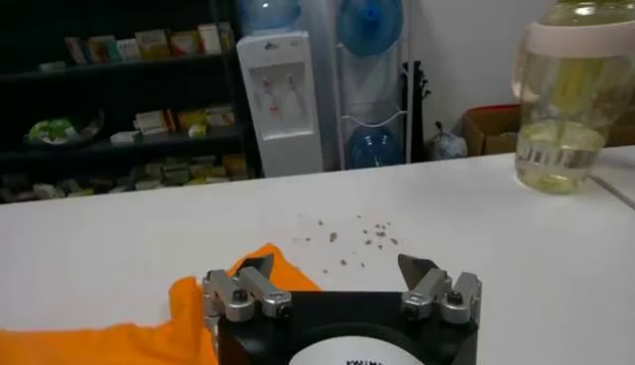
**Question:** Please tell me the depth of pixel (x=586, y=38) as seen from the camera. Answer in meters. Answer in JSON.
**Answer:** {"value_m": 0.30}

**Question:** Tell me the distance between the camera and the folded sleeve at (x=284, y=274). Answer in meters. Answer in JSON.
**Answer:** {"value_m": 0.34}

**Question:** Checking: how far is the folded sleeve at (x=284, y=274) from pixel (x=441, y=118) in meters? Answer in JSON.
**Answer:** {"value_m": 1.73}

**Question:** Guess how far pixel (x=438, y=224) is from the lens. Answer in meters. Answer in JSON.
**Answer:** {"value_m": 0.38}

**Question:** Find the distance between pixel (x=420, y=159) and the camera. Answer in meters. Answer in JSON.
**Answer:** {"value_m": 1.82}

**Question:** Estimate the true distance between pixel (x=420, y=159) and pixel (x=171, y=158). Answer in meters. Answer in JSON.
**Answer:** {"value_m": 1.41}

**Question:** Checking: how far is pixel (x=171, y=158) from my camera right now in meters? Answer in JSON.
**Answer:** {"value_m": 1.88}

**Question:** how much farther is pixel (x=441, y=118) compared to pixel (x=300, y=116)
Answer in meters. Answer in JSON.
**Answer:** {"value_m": 0.36}

